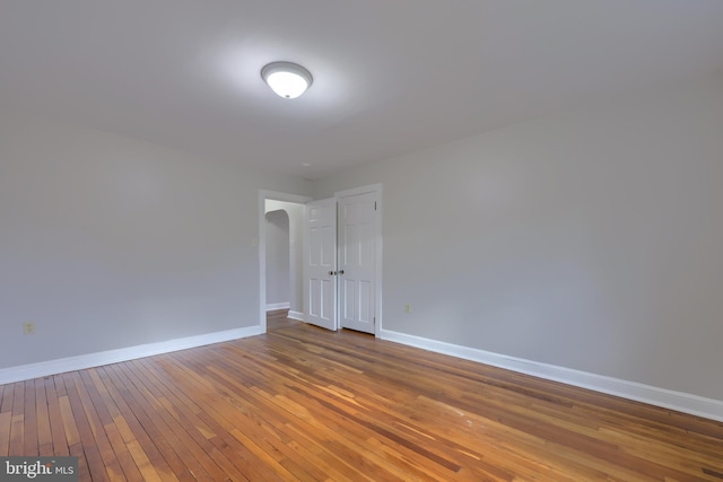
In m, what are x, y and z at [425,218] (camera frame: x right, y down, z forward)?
(0.81, -0.29, 3.79)

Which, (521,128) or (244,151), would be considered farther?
(244,151)

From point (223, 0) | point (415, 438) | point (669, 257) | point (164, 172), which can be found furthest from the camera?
point (164, 172)

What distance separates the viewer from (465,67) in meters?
2.13

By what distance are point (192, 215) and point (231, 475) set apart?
3194mm

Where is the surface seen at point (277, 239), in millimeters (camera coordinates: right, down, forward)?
(-1884, -25, 6676)

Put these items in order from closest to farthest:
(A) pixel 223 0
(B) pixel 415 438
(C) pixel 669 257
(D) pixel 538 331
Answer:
(A) pixel 223 0 < (B) pixel 415 438 < (C) pixel 669 257 < (D) pixel 538 331

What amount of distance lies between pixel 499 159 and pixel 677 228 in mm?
1513

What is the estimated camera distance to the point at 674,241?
2.32 meters

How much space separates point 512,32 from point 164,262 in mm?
4117

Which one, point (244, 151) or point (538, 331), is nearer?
point (538, 331)

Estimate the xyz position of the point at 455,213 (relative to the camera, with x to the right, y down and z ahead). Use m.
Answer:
(1.11, -0.32, 3.52)

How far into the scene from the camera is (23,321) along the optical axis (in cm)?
283

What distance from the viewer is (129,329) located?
133 inches

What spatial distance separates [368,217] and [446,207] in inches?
49.0

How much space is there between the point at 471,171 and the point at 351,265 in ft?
7.28

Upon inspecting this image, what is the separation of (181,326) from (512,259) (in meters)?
4.00

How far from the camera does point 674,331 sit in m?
2.30

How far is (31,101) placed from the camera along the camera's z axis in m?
2.59

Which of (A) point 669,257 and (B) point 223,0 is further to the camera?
(A) point 669,257

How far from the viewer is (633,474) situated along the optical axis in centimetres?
162

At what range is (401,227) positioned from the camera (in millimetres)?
4020

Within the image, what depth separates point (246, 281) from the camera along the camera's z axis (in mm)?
4387
